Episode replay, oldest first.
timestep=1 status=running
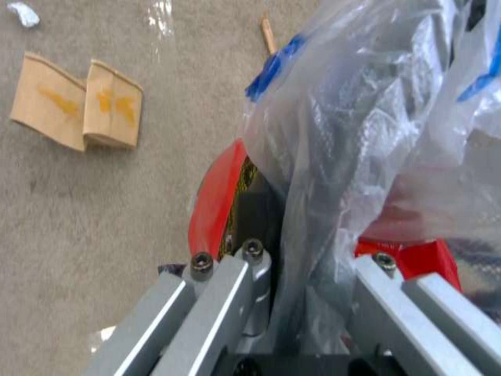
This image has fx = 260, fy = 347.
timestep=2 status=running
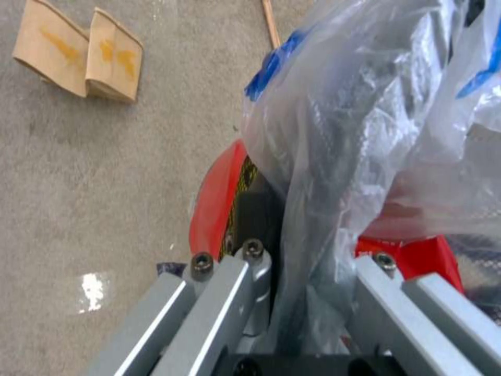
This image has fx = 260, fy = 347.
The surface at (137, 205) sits forty-one centimetres from the camera.
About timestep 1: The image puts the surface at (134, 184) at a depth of forty centimetres.
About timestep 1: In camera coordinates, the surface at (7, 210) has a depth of thirty-five centimetres.
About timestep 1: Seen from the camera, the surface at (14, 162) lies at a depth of thirty-six centimetres.
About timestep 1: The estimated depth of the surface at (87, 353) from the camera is thirty-six centimetres.
